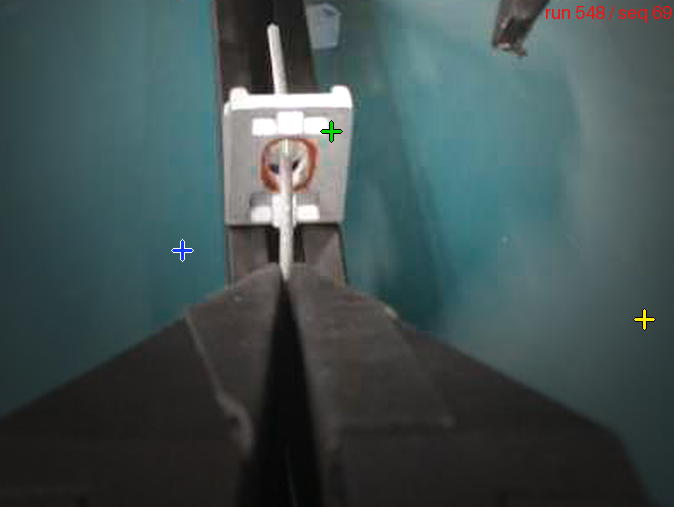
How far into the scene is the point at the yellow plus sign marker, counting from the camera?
around 23.4 centimeters
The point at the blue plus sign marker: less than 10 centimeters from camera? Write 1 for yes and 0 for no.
0
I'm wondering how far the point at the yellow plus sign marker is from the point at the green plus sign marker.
around 9.5 centimeters
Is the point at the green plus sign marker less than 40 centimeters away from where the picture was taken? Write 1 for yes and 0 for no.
1
